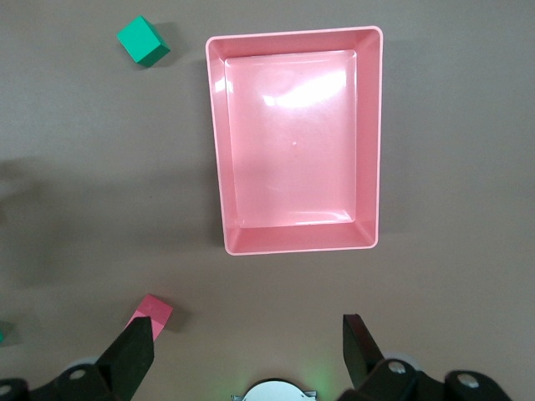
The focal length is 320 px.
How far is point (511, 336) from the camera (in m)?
0.660
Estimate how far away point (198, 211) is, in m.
0.600
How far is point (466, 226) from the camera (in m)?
0.599
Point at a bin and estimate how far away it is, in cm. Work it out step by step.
Position in the image: (220, 150)
Edge pixels: (293, 32), (305, 251)
Apparent span = √((305 − 293)² + (251 − 32)²) = 219 px
True span ≈ 32.3 cm
Depth = focal length × true span ÷ apparent span = 320 × 32.3 ÷ 219 = 47.2 cm
